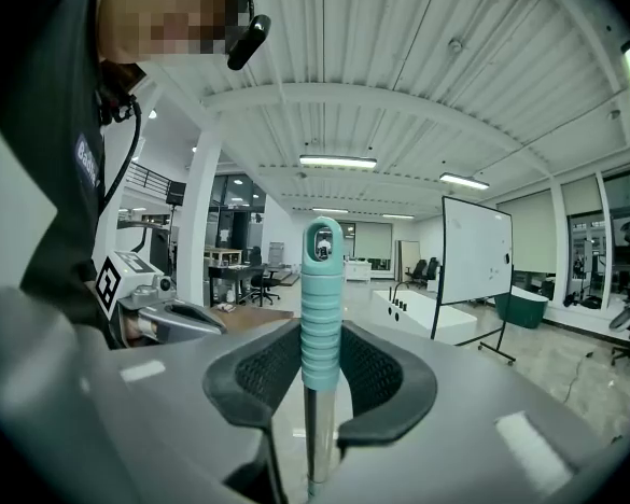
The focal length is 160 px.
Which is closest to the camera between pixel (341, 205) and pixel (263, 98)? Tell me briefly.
Pixel (263, 98), it seems.
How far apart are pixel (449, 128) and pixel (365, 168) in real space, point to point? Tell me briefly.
They're about 1.72 meters apart.
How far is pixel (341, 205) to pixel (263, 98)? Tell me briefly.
Looks like 4.05 meters.
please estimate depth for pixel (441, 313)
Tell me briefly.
Pixel (441, 313) sits about 1.51 meters away.
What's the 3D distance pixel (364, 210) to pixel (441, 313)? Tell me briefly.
roughly 4.09 meters
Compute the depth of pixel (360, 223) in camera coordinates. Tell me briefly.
Pixel (360, 223) sits about 5.55 meters away.
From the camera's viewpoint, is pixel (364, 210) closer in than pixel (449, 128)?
no
